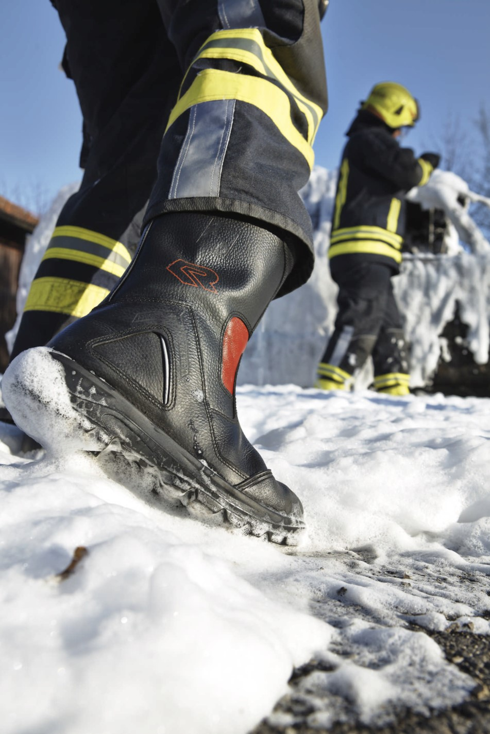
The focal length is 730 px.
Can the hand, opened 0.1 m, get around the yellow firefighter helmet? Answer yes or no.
No
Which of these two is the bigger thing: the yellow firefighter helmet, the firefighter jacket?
The firefighter jacket
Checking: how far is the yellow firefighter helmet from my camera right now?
4.01 m
